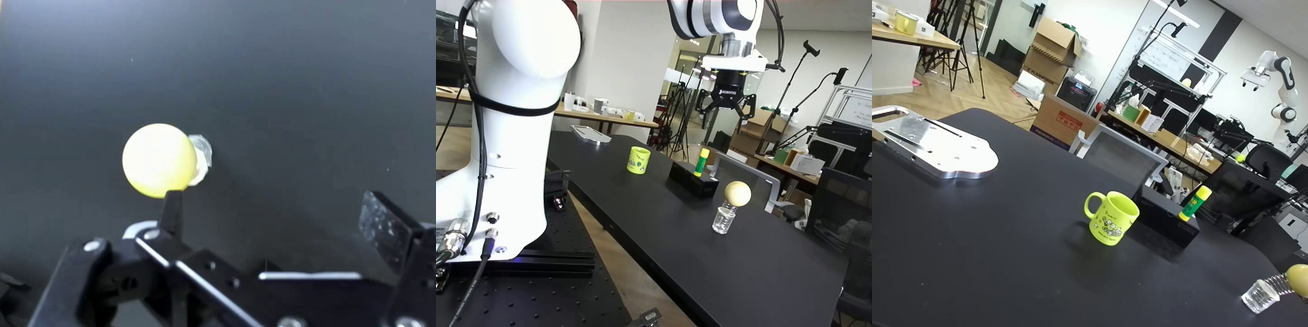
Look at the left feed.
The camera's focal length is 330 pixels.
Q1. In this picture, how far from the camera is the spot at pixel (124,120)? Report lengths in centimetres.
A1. 48.5cm

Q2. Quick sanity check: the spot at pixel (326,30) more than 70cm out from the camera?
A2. No

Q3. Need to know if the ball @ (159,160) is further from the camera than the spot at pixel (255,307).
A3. Yes

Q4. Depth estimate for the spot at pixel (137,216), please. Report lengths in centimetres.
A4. 53.4cm

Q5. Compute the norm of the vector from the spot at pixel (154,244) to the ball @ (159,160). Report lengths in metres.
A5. 0.212m

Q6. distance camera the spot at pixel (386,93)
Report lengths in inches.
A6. 16.6in

